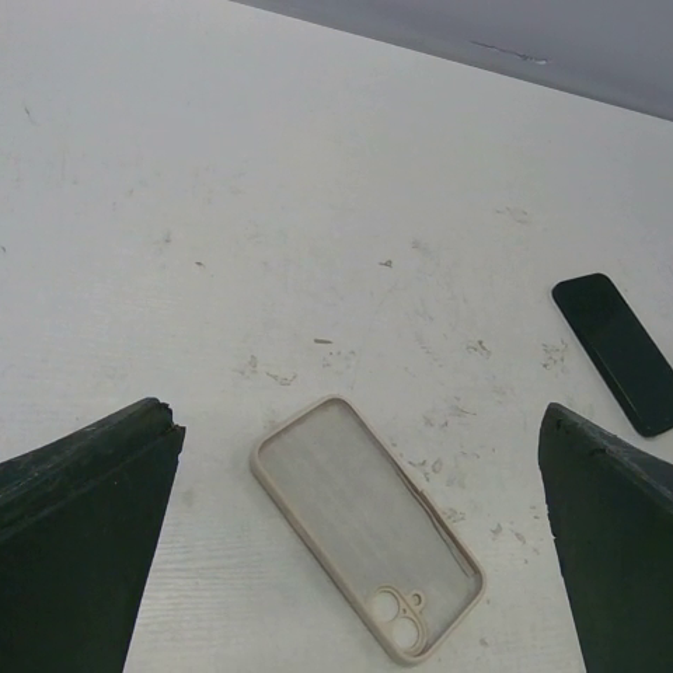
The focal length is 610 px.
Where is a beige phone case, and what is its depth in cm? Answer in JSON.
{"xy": [365, 520], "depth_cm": 35.9}
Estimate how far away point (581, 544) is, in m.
0.115
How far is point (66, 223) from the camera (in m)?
0.384
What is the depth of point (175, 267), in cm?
39.7
